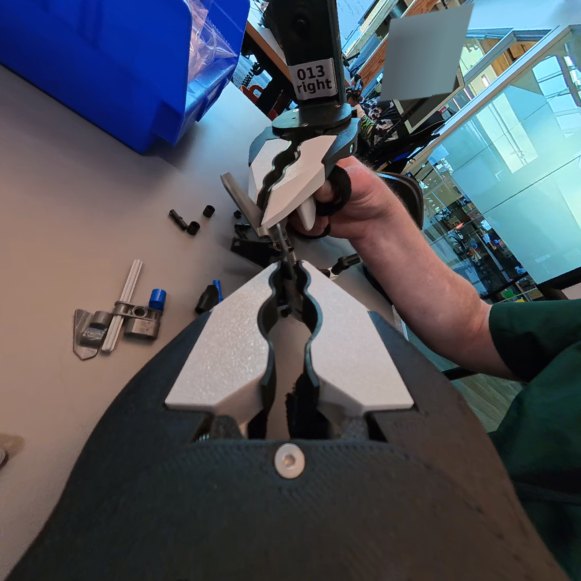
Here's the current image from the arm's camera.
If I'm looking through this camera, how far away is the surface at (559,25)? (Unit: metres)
2.62m
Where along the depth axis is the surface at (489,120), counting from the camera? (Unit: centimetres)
307cm
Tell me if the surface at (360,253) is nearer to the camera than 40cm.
Yes
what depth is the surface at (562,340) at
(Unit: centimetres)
29cm
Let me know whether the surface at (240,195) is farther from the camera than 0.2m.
No
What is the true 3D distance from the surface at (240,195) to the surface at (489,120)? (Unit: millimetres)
4376mm
